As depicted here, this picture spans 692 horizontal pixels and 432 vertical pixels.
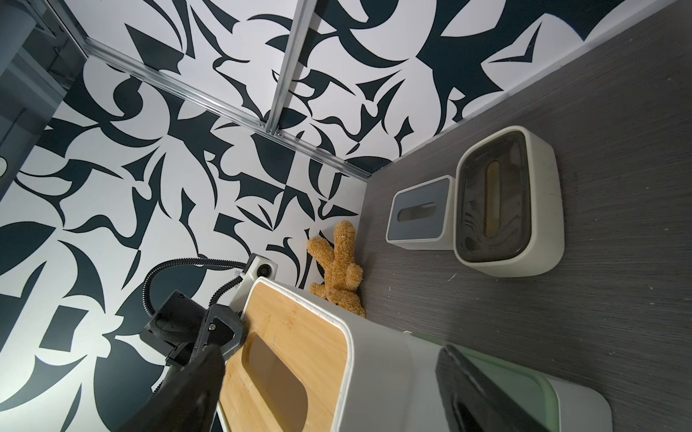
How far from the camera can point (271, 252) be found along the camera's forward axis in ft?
2.68

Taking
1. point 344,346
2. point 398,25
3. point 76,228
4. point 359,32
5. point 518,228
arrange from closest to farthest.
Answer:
1. point 344,346
2. point 518,228
3. point 398,25
4. point 359,32
5. point 76,228

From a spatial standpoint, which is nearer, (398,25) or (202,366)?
(202,366)

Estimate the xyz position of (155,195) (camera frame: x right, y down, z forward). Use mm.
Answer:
(-516, -62, 704)

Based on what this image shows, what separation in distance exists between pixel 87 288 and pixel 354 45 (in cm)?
84.3

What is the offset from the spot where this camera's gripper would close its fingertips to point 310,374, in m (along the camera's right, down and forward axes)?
(-0.016, 0.051, 0.074)

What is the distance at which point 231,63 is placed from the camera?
0.62 metres

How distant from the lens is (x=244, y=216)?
79.8cm

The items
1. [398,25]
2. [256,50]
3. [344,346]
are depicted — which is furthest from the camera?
[256,50]

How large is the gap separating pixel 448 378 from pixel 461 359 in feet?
0.04

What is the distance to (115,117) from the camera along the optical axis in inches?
27.25

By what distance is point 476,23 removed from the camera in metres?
0.40

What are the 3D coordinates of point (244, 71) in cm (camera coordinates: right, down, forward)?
(-23.2, -35.7, 63.3)

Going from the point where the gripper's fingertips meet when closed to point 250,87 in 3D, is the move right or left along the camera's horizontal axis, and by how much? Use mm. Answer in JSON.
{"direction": "left", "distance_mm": 234}

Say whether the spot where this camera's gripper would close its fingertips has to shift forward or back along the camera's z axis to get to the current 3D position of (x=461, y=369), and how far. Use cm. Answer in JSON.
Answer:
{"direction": "back", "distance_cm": 1.7}

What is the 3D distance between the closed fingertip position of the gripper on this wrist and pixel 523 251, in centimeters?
30.5

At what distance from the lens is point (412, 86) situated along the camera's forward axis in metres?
0.55

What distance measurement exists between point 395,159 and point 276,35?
49.0cm

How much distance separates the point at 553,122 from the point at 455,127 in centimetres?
23.9

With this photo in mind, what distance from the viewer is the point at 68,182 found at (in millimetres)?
630

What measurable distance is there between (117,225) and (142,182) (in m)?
0.13

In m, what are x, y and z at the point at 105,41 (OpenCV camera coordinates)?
(-0.627, -0.454, 0.666)

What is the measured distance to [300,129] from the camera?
819 millimetres

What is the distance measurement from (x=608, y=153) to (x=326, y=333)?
40.6 cm

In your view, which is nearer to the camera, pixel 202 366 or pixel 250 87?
pixel 202 366

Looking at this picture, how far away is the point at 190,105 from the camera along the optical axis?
2.546 ft

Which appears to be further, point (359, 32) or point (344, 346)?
point (359, 32)
